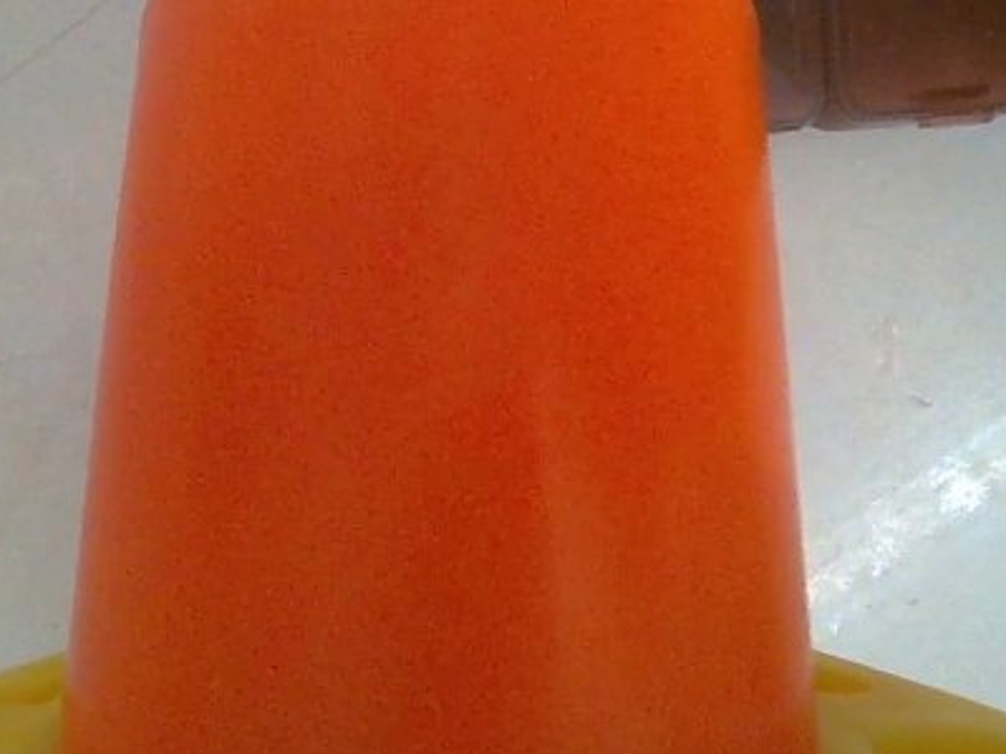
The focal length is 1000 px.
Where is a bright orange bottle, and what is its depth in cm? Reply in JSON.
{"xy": [439, 624], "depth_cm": 5.6}
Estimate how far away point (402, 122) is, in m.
0.063
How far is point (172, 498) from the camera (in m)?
0.063
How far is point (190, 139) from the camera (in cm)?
7.0
